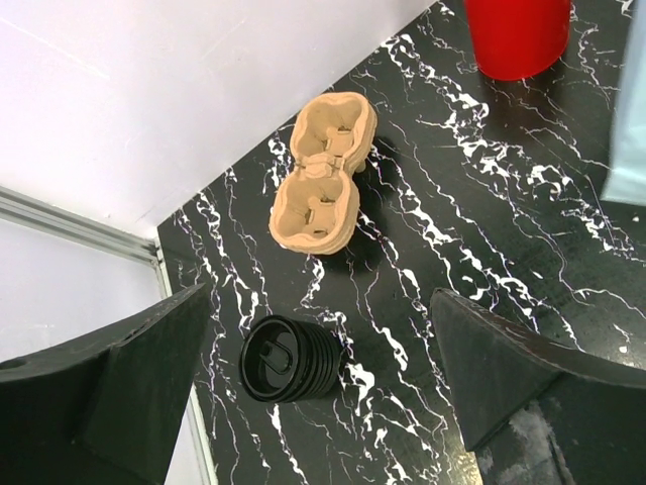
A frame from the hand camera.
- How much space is there between your fingertips and the moulded tan pulp two-cup carrier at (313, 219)? (in cm) Round it. Tell me briefly.
- It measures 38 centimetres.
- Say whether the arm needs to shift left or right to align with the red cup. Tell me briefly.
- The answer is right.
- How much further along its pointing direction must the tool tip go to reach the level of the red cup? (in cm) Round it. Tell me briefly.
- Around 37 centimetres to go.
